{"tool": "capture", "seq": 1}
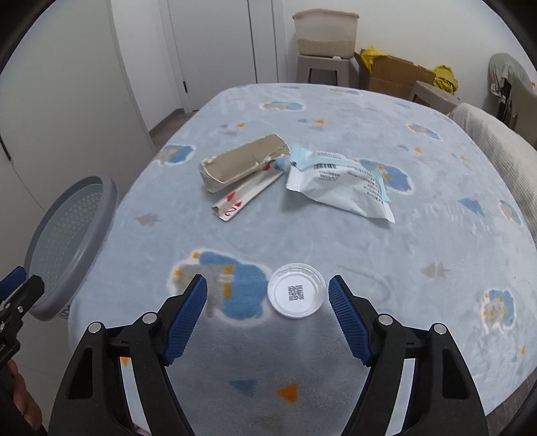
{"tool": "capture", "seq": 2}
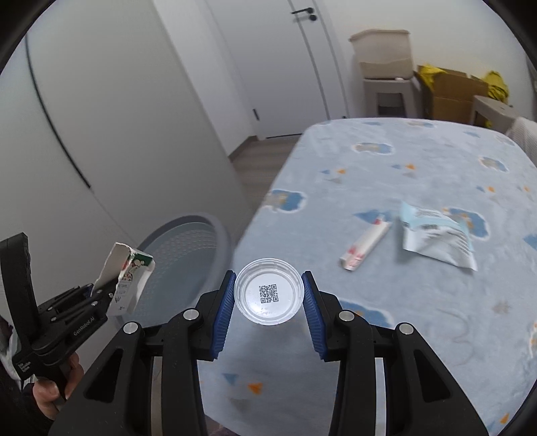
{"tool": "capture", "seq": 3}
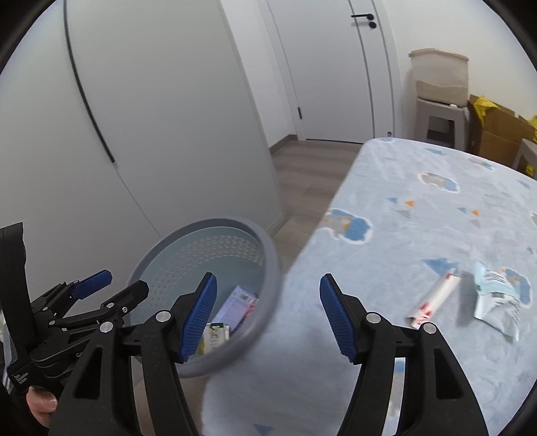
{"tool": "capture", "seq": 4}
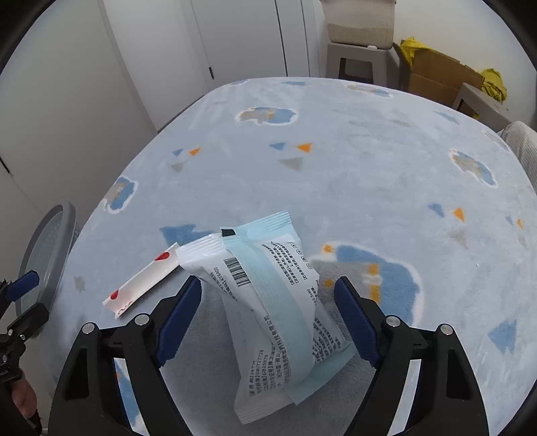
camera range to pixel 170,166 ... 22.0 cm
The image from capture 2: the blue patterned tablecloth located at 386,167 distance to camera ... 30.8 cm
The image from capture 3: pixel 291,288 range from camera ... 22.6 cm
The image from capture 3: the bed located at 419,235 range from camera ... 22.1 cm
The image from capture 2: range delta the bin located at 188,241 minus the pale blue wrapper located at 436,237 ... 25.9 cm
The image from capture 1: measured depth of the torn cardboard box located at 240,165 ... 18.0 cm
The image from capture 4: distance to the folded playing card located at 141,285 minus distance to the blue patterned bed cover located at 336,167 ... -5.1 cm
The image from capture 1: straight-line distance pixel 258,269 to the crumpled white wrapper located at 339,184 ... 10.3 cm
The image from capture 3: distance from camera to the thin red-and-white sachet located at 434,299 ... 14.6 cm
